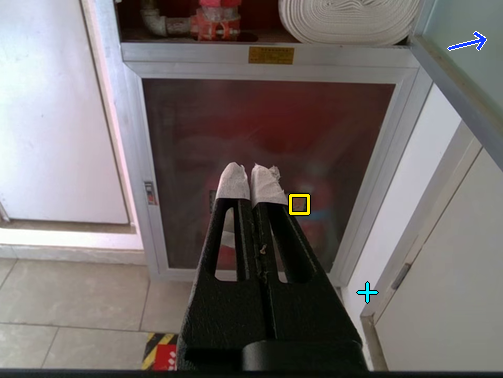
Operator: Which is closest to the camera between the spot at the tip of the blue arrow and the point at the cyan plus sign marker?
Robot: The spot at the tip of the blue arrow.
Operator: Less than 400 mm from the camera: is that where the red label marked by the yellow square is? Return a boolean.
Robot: False
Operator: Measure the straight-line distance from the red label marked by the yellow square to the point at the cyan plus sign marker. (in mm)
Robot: 345 mm.
